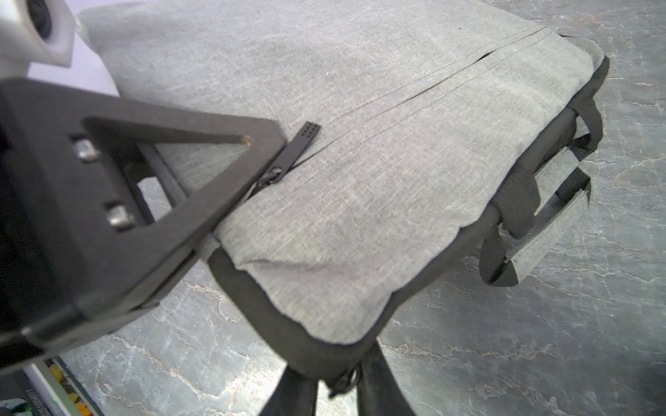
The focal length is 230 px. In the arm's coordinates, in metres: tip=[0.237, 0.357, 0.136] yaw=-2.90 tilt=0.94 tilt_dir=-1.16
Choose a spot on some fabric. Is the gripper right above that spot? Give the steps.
Fabric: at (431, 119)
Where the gripper would land: (334, 336)
Gap right in the image: about 0.054 m
Gap up in the image: about 0.102 m
Image right, in the arm's axes = (cos(yaw), sin(yaw)) = (cos(-2.90), sin(-2.90)) = (-0.971, -0.239)
Image up, in the arm's axes = (-sin(yaw), cos(yaw)) = (0.239, -0.971)
Move = gap right * image right + gap up * image up = 0.054 * (-0.971, -0.239) + 0.102 * (0.239, -0.971) = (-0.028, -0.112) m
Target = tip + move = (0.237, 0.357) + (-0.028, -0.112) = (0.209, 0.245) m
Length of the move = sqrt((-0.028)^2 + (-0.112)^2) = 0.115 m
Lined up (within 0.02 m)? 0.115 >= 0.02, so no
